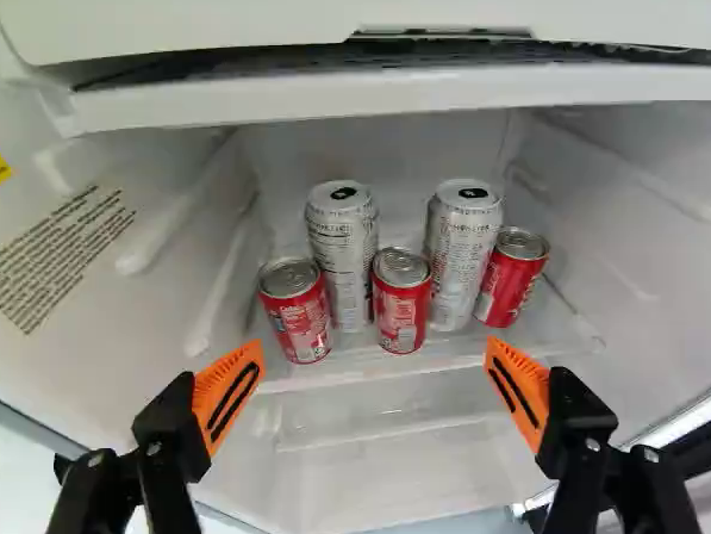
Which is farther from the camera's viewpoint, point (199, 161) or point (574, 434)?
point (199, 161)

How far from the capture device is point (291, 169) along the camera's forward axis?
0.433 m

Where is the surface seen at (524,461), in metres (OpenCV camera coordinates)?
(0.315, 0.363, 0.480)

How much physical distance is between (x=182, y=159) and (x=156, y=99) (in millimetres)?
128

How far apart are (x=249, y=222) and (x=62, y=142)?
0.802ft

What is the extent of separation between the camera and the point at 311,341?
0.266 meters

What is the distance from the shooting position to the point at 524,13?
0.378 feet

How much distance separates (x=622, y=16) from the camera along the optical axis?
0.116 meters

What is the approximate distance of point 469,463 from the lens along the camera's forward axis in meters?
0.495

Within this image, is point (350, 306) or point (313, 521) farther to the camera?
point (313, 521)

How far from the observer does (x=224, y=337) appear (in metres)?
0.276

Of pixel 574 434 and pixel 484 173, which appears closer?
pixel 574 434

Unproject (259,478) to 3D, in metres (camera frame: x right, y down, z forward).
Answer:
(-0.114, 0.250, 0.326)

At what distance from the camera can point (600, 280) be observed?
0.283 meters

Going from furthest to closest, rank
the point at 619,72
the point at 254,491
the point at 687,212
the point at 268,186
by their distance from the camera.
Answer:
the point at 268,186, the point at 254,491, the point at 687,212, the point at 619,72

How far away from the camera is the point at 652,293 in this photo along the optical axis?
0.755 ft

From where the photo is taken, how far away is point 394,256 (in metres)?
0.260

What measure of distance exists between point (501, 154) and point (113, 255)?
0.484 meters

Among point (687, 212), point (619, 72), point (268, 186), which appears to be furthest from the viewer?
point (268, 186)

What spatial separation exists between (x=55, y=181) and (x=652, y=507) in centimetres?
25.8

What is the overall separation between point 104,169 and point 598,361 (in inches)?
17.82

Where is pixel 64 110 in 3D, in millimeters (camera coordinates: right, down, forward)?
(-125, -68, 130)

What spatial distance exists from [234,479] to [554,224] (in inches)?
18.08
